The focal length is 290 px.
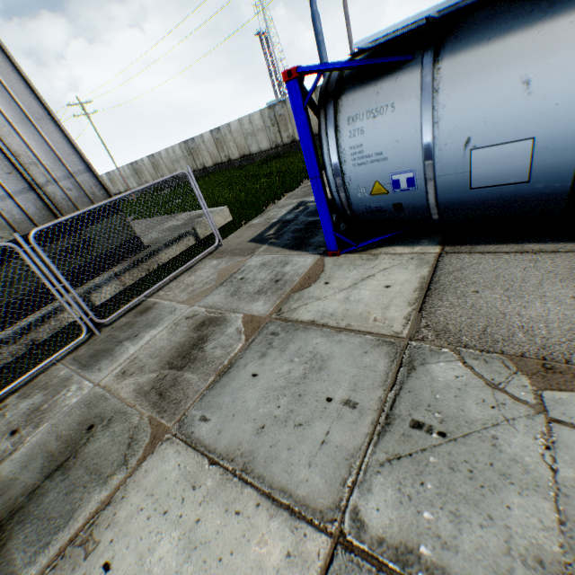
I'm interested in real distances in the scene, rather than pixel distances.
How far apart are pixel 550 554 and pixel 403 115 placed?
4297mm

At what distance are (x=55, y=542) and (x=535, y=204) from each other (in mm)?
6251

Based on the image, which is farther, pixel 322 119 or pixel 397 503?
pixel 322 119

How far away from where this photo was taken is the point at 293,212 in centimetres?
889

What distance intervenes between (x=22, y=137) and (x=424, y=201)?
9.01m

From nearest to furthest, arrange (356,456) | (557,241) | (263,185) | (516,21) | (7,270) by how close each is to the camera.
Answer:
(356,456) → (516,21) → (557,241) → (7,270) → (263,185)

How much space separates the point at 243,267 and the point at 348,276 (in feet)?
8.61

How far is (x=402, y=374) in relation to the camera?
2.89 m

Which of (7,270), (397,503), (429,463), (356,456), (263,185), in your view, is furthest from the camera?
(263,185)

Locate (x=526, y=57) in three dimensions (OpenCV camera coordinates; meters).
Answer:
(2.47, -2.36, 2.96)

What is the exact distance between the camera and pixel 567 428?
210 centimetres

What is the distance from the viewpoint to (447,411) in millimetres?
2447

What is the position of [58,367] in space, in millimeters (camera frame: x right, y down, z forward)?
(-4101, 1426, 5156)

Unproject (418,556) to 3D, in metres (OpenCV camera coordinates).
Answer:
(0.81, 1.66, 1.77)

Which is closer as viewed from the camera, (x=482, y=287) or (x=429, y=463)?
(x=429, y=463)

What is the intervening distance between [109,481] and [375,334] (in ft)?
10.5

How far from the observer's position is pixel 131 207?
24.1 meters

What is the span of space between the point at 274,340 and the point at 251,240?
4.47 m

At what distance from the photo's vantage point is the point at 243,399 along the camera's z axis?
10.6 feet

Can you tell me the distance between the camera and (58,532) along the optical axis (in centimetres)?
259

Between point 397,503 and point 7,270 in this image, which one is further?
point 7,270

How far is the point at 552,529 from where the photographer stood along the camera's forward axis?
170 cm

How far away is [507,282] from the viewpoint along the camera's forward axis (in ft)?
11.6
